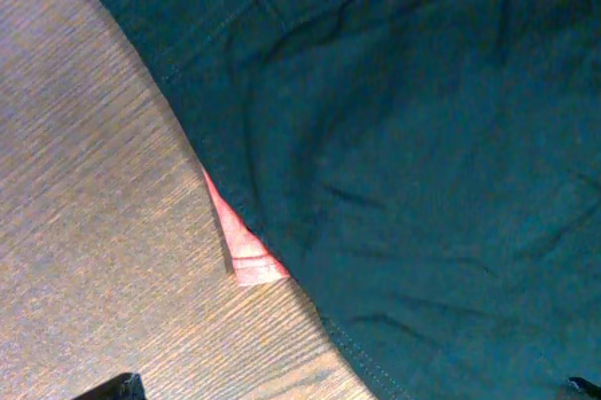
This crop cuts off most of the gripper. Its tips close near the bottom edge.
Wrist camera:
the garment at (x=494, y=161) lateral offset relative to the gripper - 7.7 centimetres to the right
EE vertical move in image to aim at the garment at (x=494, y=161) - Up
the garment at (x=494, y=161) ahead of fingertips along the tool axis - 15.8 centimetres
